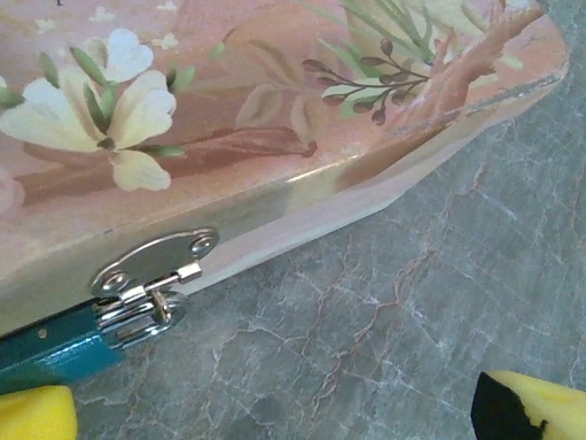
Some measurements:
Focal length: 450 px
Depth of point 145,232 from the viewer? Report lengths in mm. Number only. 70
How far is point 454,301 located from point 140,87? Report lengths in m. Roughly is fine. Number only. 0.15
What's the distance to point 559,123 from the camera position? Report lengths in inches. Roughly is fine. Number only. 10
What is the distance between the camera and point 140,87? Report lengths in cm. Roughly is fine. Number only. 8
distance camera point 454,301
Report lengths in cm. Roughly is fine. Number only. 19
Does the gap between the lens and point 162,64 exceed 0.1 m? no
